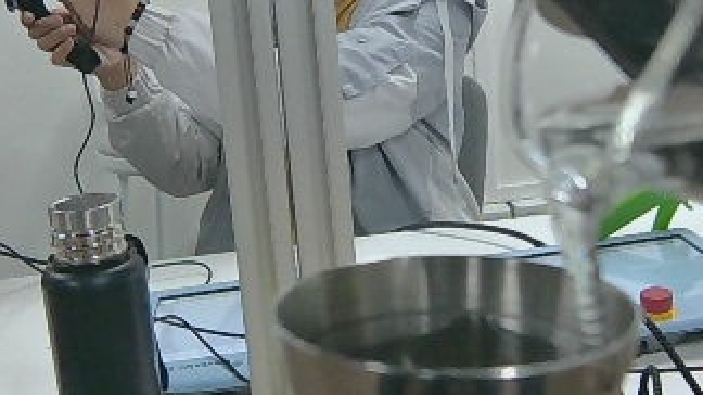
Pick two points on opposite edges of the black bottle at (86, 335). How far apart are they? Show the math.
Physical size ≈ 6.6 cm
Edge pixels: (52, 340), (151, 326)
Size in the image = sqrt((151 - 52)^2 + (340 - 326)^2) = 100 px
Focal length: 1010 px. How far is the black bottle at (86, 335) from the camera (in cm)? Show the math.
Depth = focal length * physical size / size in the image = 1010 * 6.6 / 100 = 66.7 cm
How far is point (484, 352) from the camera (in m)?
0.194
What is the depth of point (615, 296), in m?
0.189
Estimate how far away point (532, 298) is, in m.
0.202
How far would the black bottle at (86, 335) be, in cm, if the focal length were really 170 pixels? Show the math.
Depth = focal length * physical size / size in the image = 170 * 6.6 / 100 = 11.2 cm
